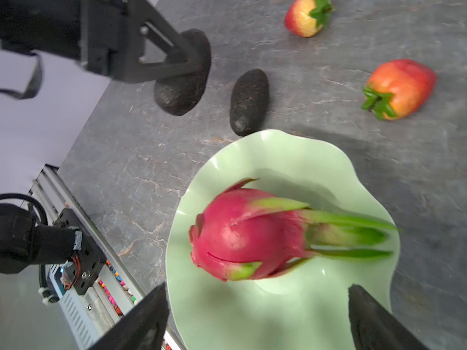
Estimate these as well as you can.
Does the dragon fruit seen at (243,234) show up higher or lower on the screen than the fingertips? Higher
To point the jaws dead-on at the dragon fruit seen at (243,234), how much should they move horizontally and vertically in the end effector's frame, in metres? 0.009 metres to the left; 0.034 metres down
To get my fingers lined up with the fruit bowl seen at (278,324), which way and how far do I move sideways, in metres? 0.024 metres to the right
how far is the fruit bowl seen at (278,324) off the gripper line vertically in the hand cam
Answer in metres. 0.134 metres down
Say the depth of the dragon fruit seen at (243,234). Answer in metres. About 0.181 metres
